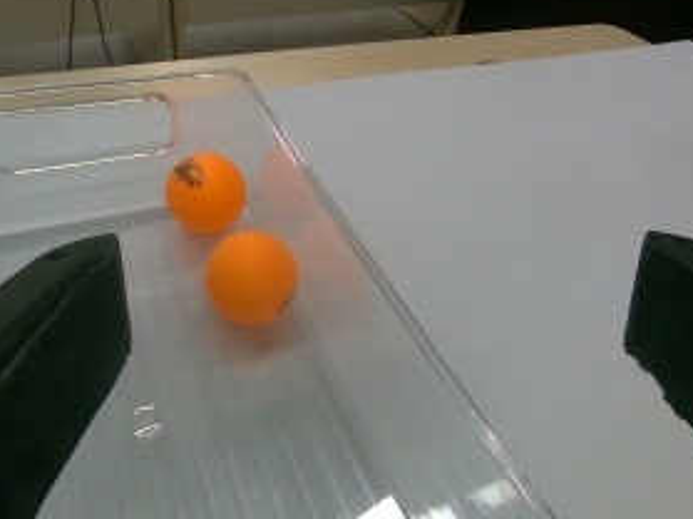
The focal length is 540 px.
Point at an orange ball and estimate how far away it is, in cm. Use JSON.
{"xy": [252, 264], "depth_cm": 22.0}
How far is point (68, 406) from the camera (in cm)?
7.3
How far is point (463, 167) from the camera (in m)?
0.360
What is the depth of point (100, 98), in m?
0.239
